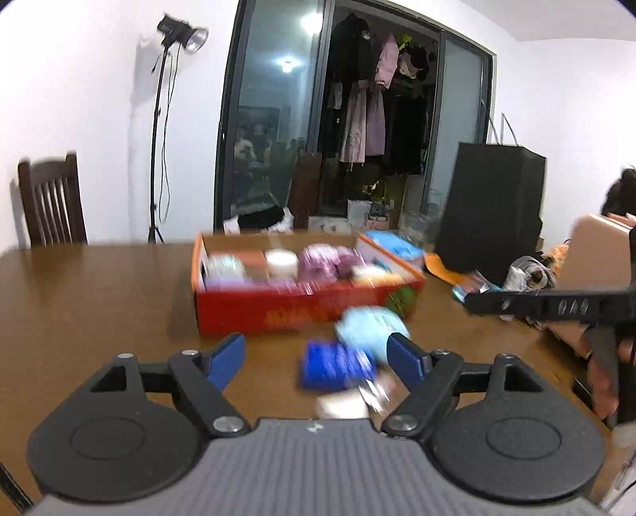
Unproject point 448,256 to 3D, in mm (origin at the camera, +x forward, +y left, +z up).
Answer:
(704, -334, 23)

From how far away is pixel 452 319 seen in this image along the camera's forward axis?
455 mm

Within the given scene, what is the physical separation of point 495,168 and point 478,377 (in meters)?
0.62

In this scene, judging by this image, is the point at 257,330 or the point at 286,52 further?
the point at 286,52

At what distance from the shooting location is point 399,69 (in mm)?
2533

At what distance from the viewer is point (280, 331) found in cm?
37.2

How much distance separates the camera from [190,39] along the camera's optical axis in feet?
3.82

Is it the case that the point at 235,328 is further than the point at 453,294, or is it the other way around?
the point at 453,294

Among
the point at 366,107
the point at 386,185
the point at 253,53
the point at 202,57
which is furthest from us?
the point at 386,185

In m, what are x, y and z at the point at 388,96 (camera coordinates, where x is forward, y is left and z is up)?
(2.924, -0.806, 1.924)

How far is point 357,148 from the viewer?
3044 mm

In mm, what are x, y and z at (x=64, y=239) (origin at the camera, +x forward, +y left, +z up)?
(741, 865, 90)

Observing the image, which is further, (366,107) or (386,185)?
(386,185)

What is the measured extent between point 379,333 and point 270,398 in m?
0.15

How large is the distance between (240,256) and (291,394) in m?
0.30

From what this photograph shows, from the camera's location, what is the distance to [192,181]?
1.71 metres

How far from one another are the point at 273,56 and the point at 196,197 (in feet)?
3.62

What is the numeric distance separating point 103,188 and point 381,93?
113.41 inches

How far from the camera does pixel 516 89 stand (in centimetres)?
197.4

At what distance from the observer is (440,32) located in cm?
180.3

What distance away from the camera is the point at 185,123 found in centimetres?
154.5

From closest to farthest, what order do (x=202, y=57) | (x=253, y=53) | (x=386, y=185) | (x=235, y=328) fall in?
(x=235, y=328)
(x=202, y=57)
(x=253, y=53)
(x=386, y=185)

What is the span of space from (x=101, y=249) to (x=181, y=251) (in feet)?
0.67
